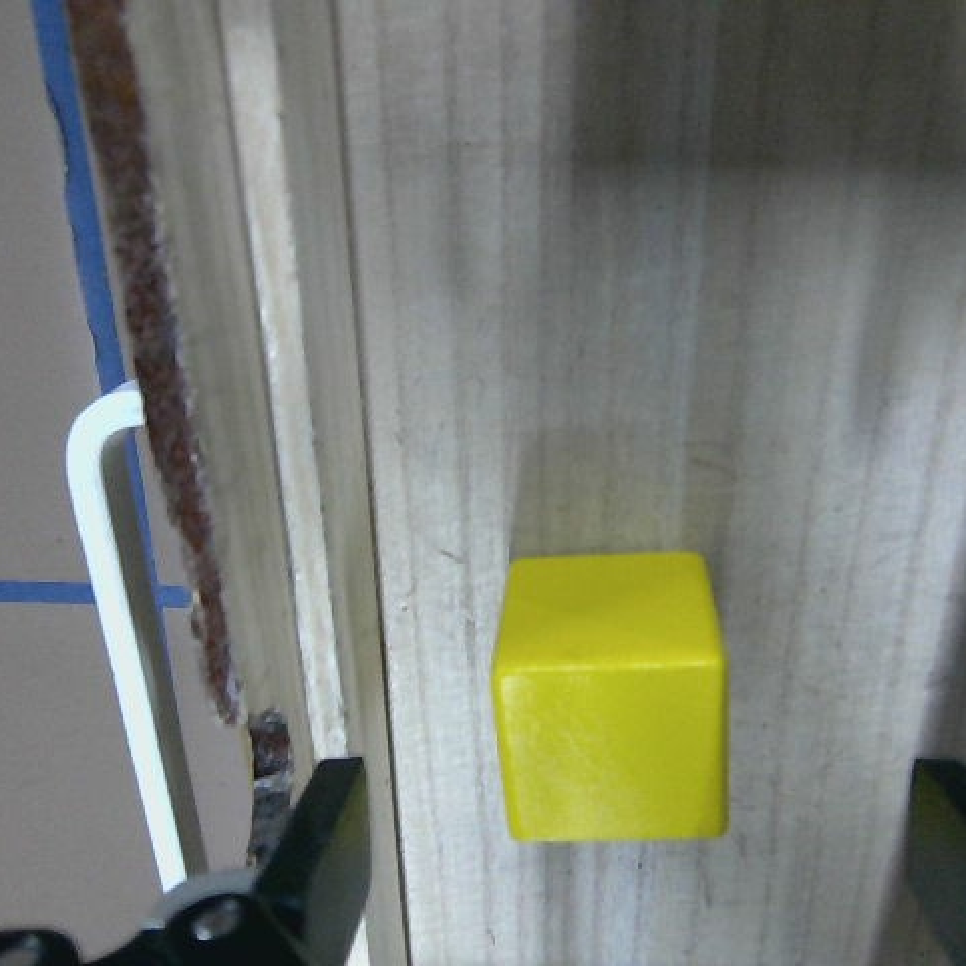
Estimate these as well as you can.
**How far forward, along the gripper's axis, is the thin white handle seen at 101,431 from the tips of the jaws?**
around 3.7 cm

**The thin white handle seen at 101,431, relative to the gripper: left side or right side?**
left

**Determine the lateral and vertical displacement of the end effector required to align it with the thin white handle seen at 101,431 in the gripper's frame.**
left: 10.3 cm / up: 4.1 cm

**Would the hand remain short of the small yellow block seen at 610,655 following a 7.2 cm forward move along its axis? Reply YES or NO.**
NO

